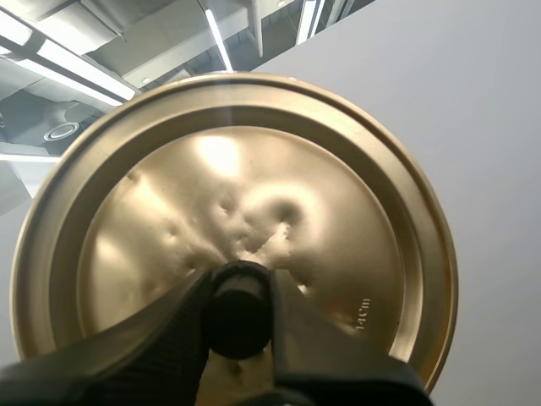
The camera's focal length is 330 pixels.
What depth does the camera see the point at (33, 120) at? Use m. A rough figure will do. About 2.3 m.
